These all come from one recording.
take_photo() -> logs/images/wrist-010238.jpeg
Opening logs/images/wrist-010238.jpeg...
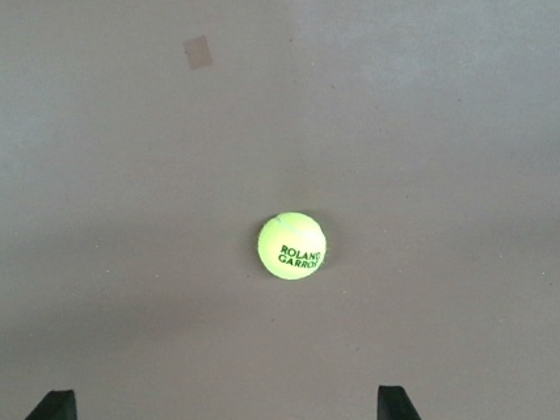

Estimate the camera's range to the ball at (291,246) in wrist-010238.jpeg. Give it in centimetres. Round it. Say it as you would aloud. forty-nine centimetres
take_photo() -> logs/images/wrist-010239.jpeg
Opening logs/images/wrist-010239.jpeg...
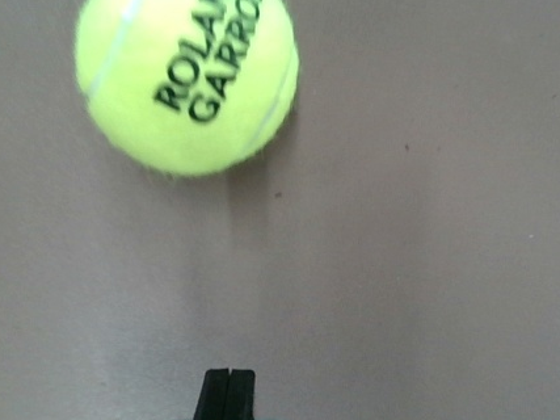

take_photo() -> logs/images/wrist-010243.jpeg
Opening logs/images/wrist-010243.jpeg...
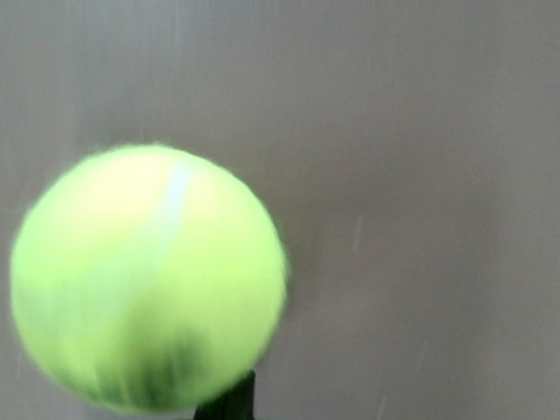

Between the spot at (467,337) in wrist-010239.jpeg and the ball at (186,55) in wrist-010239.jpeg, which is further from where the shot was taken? the spot at (467,337) in wrist-010239.jpeg
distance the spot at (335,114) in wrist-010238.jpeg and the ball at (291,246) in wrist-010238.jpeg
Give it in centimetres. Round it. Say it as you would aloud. fifteen centimetres
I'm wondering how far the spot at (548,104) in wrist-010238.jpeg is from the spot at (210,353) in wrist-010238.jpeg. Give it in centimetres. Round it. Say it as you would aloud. forty-six centimetres
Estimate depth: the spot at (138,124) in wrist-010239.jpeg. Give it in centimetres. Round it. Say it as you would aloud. fourteen centimetres
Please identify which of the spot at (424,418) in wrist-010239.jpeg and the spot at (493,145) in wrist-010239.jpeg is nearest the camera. the spot at (493,145) in wrist-010239.jpeg
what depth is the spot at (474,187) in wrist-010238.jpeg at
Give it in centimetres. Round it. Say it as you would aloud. fifty-six centimetres
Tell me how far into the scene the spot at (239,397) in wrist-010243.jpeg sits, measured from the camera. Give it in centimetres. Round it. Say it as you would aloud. fourteen centimetres
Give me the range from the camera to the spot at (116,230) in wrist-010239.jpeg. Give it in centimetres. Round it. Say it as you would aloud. twenty-one centimetres
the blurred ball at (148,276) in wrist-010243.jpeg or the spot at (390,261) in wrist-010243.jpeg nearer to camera the blurred ball at (148,276) in wrist-010243.jpeg
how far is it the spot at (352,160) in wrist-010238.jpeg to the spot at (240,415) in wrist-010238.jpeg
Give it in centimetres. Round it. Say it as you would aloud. thirty-two centimetres
